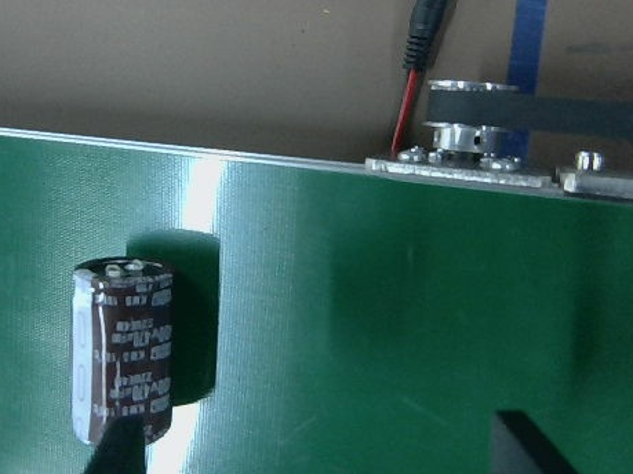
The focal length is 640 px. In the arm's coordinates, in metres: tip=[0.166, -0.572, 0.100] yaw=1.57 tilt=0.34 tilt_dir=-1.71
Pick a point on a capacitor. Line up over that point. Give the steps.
Capacitor: pixel (120, 357)
Spot straight below the gripper: (341, 391)
Gap right in the picture ≈ -0.062 m
Gap up in the picture ≈ 0.011 m
Picture right, in the arm's axes = (cos(yaw), sin(yaw)) = (cos(1.57), sin(1.57)) = (0.001, 1.000)
Picture up, in the arm's axes = (-sin(yaw), cos(yaw)) = (-1.000, 0.001)
Move = gap right * picture right + gap up * picture up = -0.062 * (0.001, 1.000) + 0.011 * (-1.000, 0.001) = (-0.011, -0.062) m
Target = tip + move = (0.166, -0.572) + (-0.011, -0.062) = (0.155, -0.634) m
Distance to move = sqrt((-0.011)^2 + (-0.062)^2) = 0.063 m
Lined up before moving (within 0.02 m)? 0.063 >= 0.02, so no
